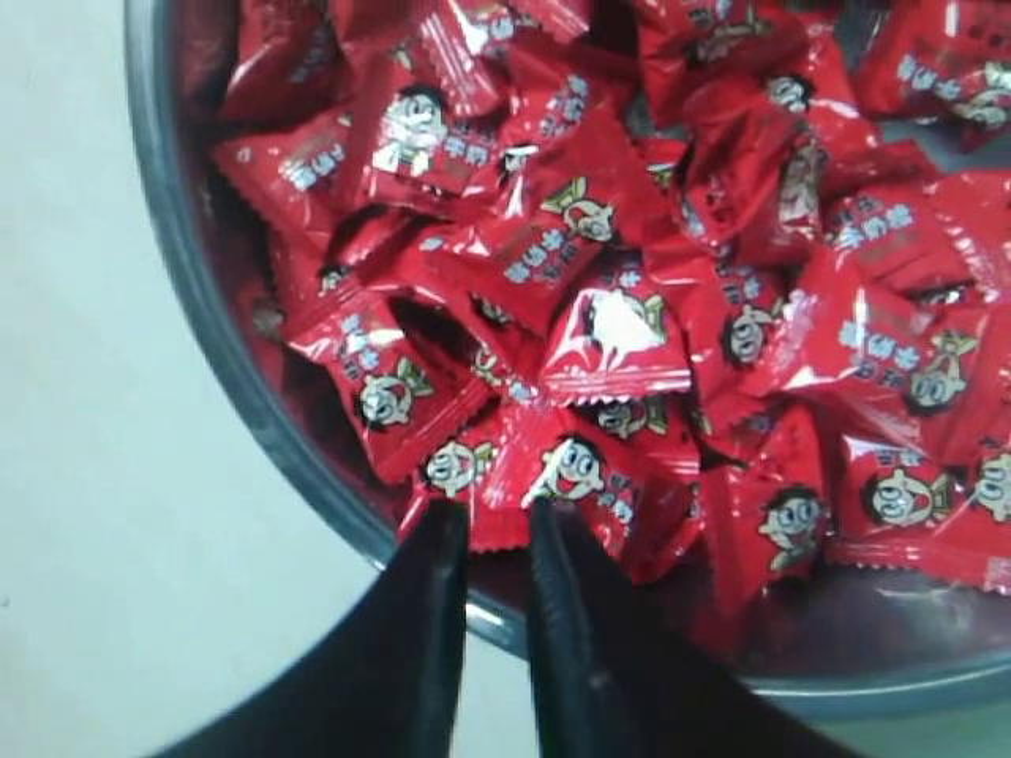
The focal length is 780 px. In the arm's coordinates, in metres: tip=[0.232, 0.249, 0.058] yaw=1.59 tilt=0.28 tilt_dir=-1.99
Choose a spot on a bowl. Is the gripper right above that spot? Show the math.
Bowl: at (858, 643)
Where the gripper would land: (540, 472)
Error right in the image ≈ 0.062 m
Error up in the image ≈ -0.031 m
Image right, in the arm's axes = (cos(yaw), sin(yaw)) = (cos(1.59), sin(1.59)) = (-0.019, 1.000)
Image up, in the arm's axes = (-sin(yaw), cos(yaw)) = (-1.000, -0.019)
Move = error right * image right + error up * image up = 0.062 * (-0.019, 1.000) + (-0.031) * (-1.000, -0.019) = (0.030, 0.063) m
Target = tip + move = (0.232, 0.249) + (0.030, 0.063) = (0.262, 0.312) m
Distance to move = sqrt(0.030^2 + 0.063^2) = 0.070 m
Lined up (within 0.02 m)? 0.070 >= 0.02, so no
